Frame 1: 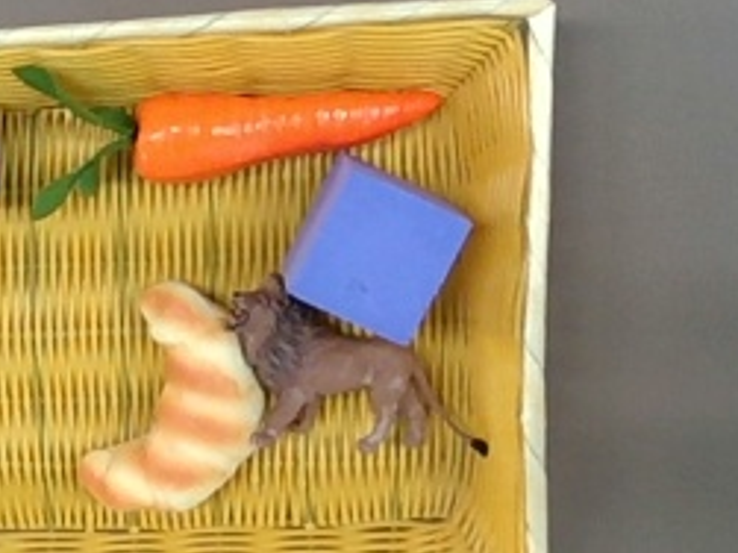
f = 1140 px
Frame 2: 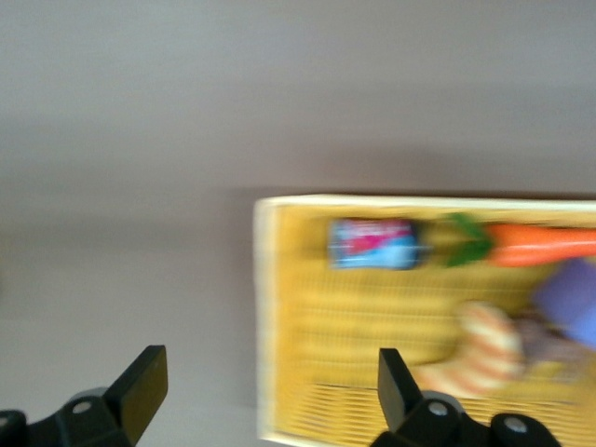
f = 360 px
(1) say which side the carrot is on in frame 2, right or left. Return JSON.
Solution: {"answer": "right"}
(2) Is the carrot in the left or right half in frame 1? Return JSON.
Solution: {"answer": "left"}
